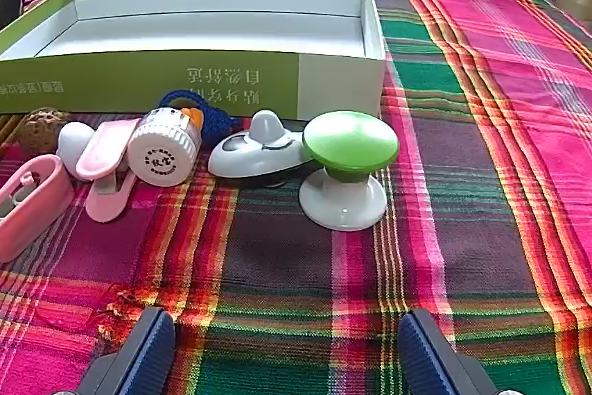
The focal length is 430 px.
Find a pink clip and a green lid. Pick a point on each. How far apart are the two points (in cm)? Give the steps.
Pink clip: pixel (33, 198), depth ≈ 14.3 cm
Green lid: pixel (349, 142), depth ≈ 14.0 cm
Difference across the image ≈ 11.8 cm
Depth difference = 14.3 - 14.0 = 0.3 cm
Straight-line distance = sqrt(difference across the image^2 + depth difference^2) = sqrt(11.8^2 + 0.3^2) = 11.8 cm
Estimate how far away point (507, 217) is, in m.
0.16
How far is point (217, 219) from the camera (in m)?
0.16
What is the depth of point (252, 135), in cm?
15.8
